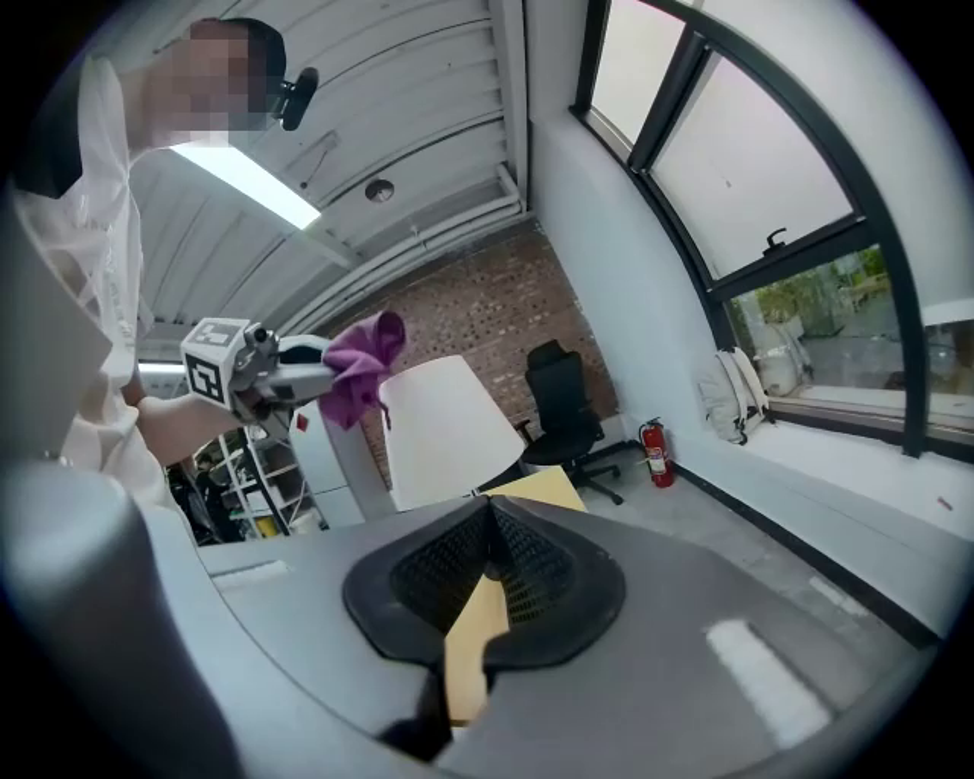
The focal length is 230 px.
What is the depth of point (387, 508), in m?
2.166
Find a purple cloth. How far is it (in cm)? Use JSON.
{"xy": [362, 353], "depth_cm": 20.8}
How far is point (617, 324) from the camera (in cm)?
154.0
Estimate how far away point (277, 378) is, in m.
0.186
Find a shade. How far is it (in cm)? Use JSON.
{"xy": [451, 438], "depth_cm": 27.2}
